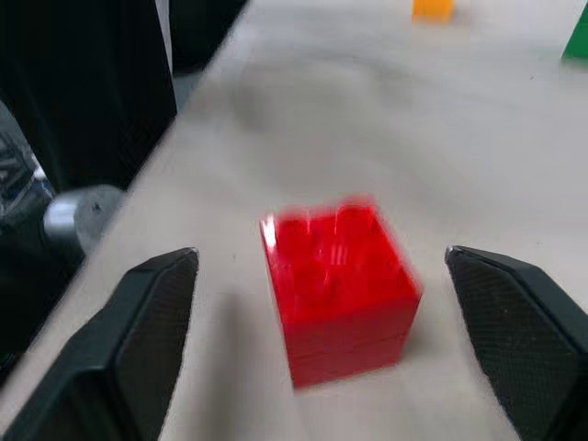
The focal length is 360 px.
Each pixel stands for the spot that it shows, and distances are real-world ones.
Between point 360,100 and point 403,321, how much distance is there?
154 mm

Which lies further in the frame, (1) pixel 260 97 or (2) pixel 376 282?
(1) pixel 260 97

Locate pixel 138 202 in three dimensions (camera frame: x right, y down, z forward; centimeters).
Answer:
(-6.5, -0.7, 15.7)

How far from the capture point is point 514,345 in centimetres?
7.2

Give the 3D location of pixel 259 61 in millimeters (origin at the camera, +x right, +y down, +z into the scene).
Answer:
(-20, -113, 258)

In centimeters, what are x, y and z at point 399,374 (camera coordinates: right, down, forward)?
(3.0, 4.2, 9.8)

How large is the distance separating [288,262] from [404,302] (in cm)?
2.8

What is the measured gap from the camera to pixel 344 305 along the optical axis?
0.079 m

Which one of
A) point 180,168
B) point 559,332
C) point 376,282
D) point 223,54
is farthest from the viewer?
point 223,54

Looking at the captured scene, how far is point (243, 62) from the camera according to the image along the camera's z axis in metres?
0.258

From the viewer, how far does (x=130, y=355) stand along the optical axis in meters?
0.060

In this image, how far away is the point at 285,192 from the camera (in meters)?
0.153

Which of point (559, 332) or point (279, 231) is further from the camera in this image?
point (279, 231)

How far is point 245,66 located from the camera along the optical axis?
0.252 metres

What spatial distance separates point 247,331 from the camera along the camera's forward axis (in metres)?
0.108

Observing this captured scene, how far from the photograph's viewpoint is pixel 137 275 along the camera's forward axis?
0.075 m

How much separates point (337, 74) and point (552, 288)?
0.196m

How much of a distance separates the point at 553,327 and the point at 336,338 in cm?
4.2

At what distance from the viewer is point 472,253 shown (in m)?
0.090

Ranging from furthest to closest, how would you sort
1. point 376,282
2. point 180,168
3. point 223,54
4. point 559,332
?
point 223,54 → point 180,168 → point 376,282 → point 559,332

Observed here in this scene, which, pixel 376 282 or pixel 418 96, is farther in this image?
pixel 418 96

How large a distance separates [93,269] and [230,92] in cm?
13.9
